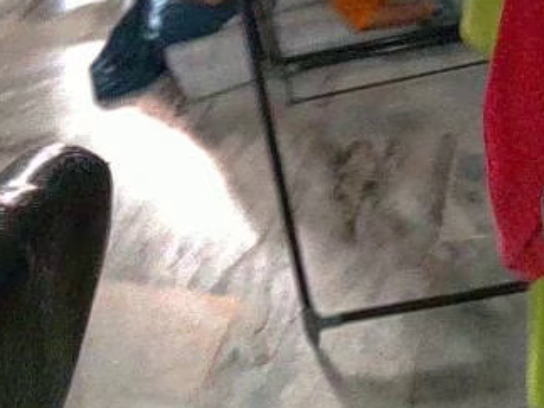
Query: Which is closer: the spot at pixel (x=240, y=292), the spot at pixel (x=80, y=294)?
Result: spot at pixel (x=80, y=294)
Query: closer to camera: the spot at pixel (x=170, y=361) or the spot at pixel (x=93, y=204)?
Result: spot at pixel (x=93, y=204)
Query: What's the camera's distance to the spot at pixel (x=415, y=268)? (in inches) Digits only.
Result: 44.6
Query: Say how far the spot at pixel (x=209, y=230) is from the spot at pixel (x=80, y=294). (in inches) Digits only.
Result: 47.3
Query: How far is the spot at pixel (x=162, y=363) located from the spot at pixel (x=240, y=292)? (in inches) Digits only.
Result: 6.7
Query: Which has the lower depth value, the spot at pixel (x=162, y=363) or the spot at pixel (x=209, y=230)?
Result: spot at pixel (x=162, y=363)
